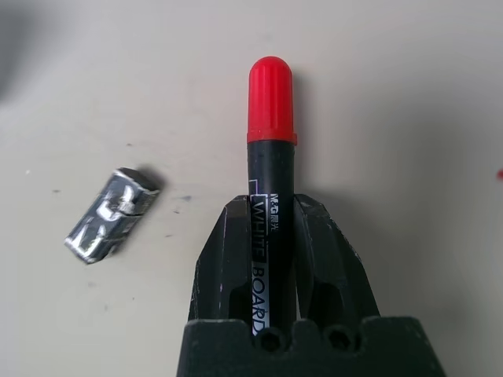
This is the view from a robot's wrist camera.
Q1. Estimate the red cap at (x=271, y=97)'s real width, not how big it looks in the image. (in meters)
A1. 0.017 m.

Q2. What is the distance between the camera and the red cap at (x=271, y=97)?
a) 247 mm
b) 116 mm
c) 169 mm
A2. b

